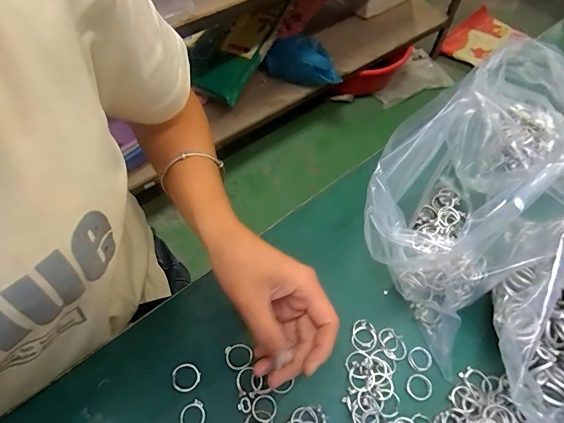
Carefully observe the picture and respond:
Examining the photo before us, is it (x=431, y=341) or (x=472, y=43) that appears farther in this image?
(x=472, y=43)

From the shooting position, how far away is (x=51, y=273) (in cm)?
19.9

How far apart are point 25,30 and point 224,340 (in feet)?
0.85

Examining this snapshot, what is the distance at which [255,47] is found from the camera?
1193 millimetres

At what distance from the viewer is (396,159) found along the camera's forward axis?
1.037 ft

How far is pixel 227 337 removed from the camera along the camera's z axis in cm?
32.5

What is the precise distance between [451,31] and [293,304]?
2051mm

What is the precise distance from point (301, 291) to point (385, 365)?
0.371 feet

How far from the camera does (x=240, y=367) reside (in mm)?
310

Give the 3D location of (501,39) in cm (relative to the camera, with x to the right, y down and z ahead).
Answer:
(98.5, -77.3, 166.0)

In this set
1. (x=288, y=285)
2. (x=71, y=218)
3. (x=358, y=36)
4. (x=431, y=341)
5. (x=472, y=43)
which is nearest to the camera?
(x=71, y=218)

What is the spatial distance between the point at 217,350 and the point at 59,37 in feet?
0.83

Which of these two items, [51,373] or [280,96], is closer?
[51,373]

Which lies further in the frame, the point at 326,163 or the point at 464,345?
the point at 326,163

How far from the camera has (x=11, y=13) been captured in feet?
0.57

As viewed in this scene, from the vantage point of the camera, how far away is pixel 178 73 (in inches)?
12.62

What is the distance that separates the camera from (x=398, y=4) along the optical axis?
1552 millimetres

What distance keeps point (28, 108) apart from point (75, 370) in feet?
0.76

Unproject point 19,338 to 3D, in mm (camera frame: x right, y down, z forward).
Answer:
(-149, 72, 209)

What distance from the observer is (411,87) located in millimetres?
1491

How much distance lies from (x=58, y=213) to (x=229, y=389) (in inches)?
7.66

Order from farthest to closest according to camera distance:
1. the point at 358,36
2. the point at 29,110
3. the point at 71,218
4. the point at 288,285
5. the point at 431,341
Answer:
the point at 358,36 → the point at 431,341 → the point at 288,285 → the point at 71,218 → the point at 29,110

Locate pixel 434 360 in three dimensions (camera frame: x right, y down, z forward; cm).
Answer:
(13.2, 12.9, 32.0)
